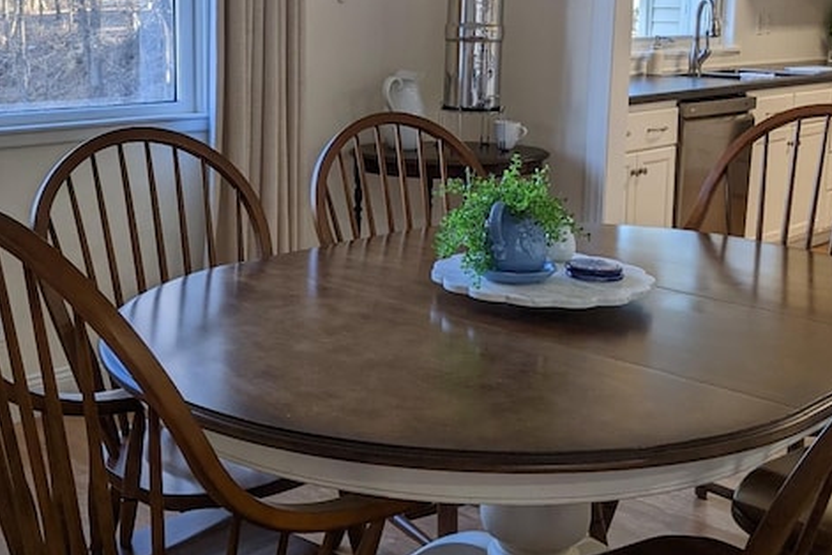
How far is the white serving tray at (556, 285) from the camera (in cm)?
208.0
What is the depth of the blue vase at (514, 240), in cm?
211.1
